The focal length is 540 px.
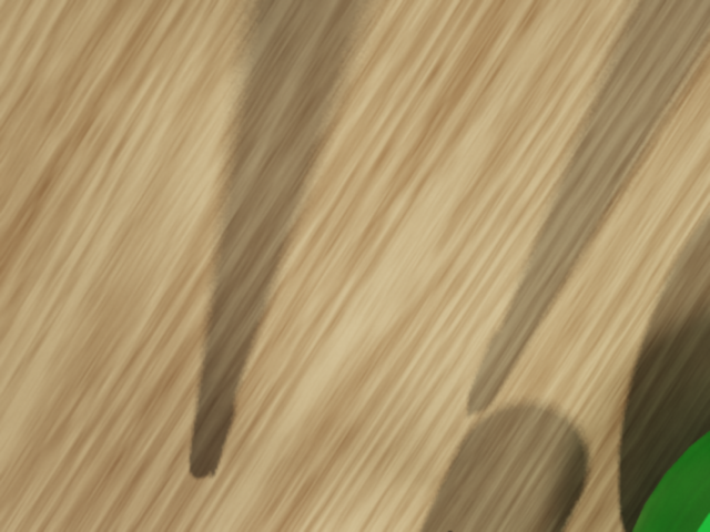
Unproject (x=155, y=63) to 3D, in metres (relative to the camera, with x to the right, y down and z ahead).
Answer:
(-0.051, -0.052, 0.139)

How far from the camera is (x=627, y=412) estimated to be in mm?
169

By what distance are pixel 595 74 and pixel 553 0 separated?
0.024 m

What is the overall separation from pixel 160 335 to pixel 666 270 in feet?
0.494

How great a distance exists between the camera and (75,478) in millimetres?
147

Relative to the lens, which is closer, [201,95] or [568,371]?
[201,95]

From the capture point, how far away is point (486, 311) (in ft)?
0.521

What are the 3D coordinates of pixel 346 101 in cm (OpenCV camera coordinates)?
(-0.2, -4.5, 14.6)

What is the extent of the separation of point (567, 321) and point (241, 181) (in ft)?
0.342

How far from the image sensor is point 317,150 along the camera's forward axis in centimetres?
14.7

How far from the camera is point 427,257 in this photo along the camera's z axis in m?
0.155

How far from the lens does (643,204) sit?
16.2 cm

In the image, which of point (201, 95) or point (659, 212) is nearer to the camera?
point (201, 95)

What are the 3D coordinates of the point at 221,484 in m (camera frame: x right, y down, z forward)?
(-0.038, 0.062, 0.153)

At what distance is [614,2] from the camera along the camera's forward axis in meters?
0.154

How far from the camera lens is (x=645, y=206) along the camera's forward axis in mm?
162

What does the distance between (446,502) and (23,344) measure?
0.419 ft

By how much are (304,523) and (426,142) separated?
11.6 cm

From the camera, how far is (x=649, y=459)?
17.2 cm
